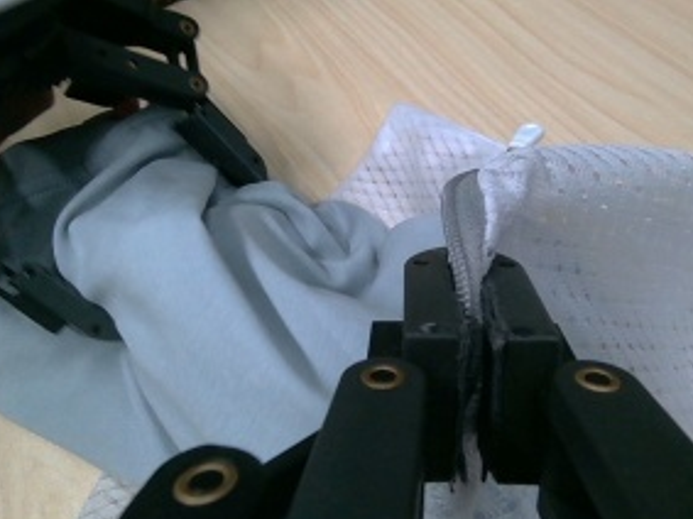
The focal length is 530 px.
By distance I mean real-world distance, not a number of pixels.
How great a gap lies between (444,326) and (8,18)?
175mm

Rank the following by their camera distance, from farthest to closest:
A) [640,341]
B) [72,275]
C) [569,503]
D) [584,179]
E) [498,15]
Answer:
[498,15]
[72,275]
[640,341]
[584,179]
[569,503]

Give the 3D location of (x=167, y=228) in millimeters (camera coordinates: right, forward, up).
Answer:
(-60, 189, 11)

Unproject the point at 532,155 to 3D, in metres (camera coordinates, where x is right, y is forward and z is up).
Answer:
(0.047, 0.128, 0.026)

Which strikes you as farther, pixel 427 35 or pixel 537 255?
pixel 427 35

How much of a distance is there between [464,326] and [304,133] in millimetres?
206

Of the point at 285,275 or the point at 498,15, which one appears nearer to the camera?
the point at 285,275

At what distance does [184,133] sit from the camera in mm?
220

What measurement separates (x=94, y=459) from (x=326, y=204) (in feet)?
0.433

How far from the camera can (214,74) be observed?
0.303m

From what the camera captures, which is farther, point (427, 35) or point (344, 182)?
point (427, 35)

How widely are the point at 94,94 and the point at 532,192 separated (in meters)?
0.171

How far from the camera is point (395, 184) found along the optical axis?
0.780 ft

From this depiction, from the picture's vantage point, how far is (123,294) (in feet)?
0.620

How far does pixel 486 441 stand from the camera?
79mm

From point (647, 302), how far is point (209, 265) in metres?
0.148

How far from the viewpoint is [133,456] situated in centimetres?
20.2

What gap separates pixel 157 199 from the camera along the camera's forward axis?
19.6cm

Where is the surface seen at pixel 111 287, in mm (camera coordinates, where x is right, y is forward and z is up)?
(-79, 190, -9)

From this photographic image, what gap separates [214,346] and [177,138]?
0.292 ft

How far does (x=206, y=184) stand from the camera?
0.690 feet

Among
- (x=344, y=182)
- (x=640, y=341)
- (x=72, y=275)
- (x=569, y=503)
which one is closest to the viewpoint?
(x=569, y=503)

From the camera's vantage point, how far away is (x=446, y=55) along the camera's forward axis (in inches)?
11.05
